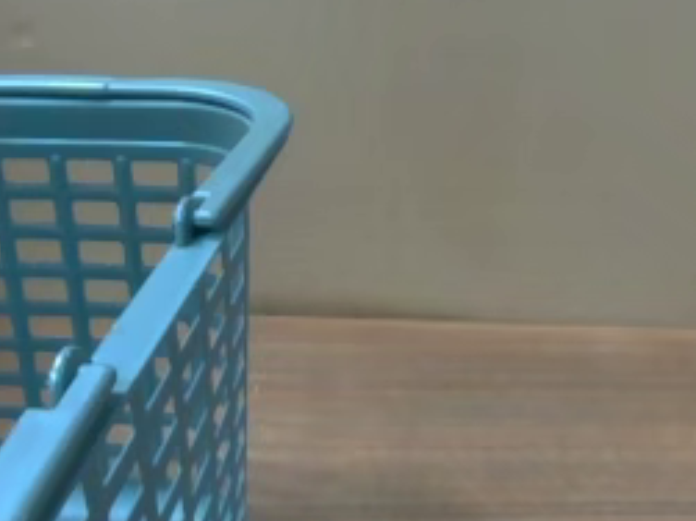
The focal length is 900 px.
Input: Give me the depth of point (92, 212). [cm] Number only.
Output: 51.7
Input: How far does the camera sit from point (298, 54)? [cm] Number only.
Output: 70.5
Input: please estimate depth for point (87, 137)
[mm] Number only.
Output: 476
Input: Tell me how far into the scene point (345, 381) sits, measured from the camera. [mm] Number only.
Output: 712
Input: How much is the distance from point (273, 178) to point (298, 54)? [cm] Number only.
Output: 10.9
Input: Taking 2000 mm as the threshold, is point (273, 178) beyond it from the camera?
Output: No.
